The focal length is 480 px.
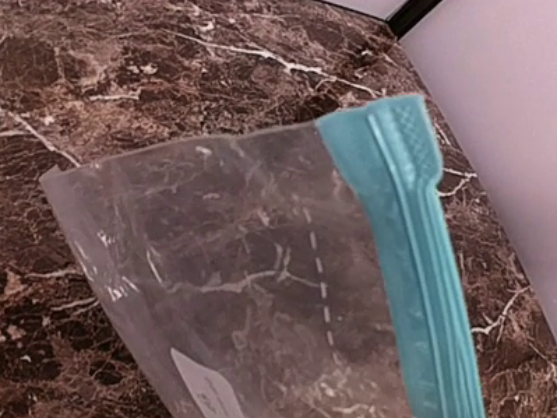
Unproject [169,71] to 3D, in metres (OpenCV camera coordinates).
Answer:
(-0.098, -0.121, 0.408)

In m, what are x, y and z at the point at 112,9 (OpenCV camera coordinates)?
(-0.158, -0.188, 0.409)

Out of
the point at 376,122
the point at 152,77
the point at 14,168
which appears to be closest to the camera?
the point at 376,122

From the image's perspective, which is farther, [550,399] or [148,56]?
[550,399]

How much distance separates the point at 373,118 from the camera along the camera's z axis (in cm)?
6.9

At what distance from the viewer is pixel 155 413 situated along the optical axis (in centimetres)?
25.9

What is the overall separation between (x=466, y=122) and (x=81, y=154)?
0.602m

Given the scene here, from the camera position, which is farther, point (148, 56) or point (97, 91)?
point (148, 56)

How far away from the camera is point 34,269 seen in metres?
0.263

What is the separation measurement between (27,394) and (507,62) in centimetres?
72.9

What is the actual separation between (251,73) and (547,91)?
0.441 meters

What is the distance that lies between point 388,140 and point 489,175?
700 mm

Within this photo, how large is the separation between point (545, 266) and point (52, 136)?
0.653 m

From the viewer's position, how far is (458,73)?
72.6 cm

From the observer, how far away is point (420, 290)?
2.95 inches

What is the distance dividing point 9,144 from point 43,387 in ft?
0.531

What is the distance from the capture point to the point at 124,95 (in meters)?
0.367

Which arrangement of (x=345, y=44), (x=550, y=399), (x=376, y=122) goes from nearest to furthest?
(x=376, y=122) < (x=550, y=399) < (x=345, y=44)

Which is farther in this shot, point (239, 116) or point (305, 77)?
point (305, 77)

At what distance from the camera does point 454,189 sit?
58.2cm

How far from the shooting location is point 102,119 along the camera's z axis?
34.4 cm

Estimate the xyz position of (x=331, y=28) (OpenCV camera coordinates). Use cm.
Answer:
(6.7, -24.3, 61.3)

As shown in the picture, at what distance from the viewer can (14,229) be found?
0.268 meters
